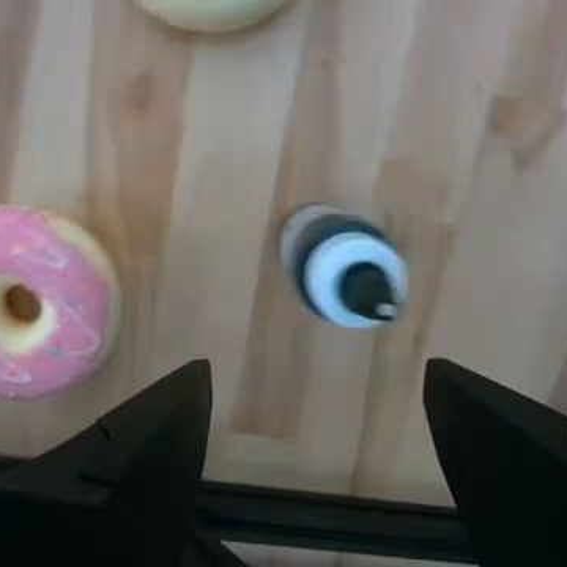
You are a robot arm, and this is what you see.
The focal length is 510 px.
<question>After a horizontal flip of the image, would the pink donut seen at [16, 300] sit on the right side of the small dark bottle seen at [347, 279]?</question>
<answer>yes</answer>
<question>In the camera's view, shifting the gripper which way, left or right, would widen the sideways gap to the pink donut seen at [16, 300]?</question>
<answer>right</answer>
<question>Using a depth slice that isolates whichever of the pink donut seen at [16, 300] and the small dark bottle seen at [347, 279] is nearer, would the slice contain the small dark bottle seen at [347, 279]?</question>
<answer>yes</answer>
